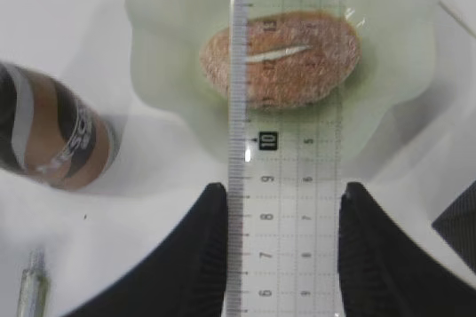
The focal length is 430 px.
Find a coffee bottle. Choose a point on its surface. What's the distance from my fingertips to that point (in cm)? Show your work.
Where the fingertips would meet: pixel (281, 195), depth ≈ 12.1 cm
Coffee bottle: pixel (56, 143), depth ≈ 25.0 cm
Forward = object depth − fingertip depth = 25.0 − 12.1 = 12.9 cm
Right of the fingertips ≈ -13.0 cm
Down from the fingertips ≈ -0.3 cm
Straight-line distance = √(forward² + right² + down²) = √(12.9² + (-13.0)² + (-0.3)²) = 18.3 cm
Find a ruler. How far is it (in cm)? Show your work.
Position in the image: (285, 152)
Opposite edges: (230, 128), (340, 129)
Span in the image = √((340 − 230)² + (129 − 128)²) = 110 px
True span ≈ 2.9 cm
Depth = focal length × true span / span in the image = 430 × 2.9 / 110 = 11.3 cm
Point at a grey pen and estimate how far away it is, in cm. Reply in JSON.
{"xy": [34, 276], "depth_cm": 28.9}
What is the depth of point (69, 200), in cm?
31.4
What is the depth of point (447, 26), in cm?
36.6
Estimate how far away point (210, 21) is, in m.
0.353
